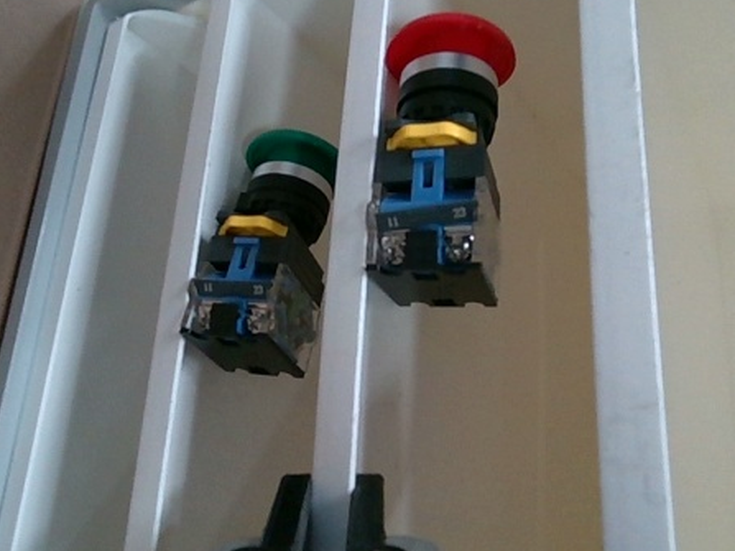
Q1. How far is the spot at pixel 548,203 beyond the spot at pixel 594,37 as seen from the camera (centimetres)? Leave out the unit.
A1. 12.9

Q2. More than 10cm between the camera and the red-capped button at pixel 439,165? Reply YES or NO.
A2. YES.

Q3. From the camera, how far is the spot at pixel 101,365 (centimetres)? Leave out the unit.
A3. 23.6

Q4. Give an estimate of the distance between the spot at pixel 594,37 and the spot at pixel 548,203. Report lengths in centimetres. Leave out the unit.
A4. 13.4

